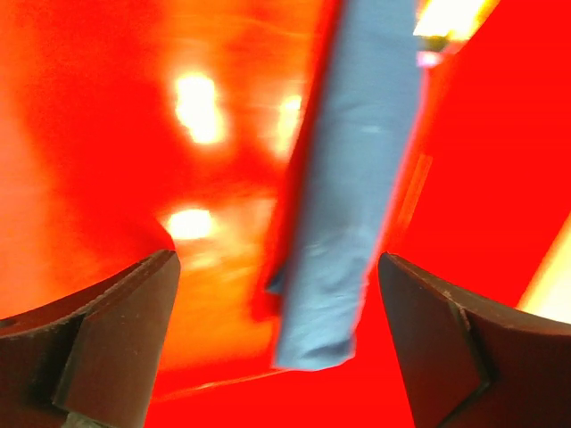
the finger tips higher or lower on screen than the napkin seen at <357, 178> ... lower
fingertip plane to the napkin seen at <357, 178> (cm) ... 3
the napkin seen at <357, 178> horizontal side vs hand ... right
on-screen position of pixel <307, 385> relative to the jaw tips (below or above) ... below
